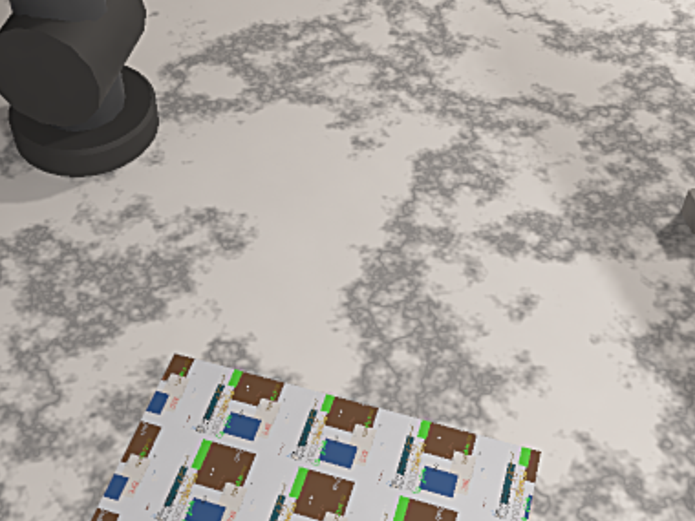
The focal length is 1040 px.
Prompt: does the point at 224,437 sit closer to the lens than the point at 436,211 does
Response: yes

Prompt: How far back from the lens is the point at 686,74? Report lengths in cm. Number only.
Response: 109

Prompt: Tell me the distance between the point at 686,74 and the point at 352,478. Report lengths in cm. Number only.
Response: 59

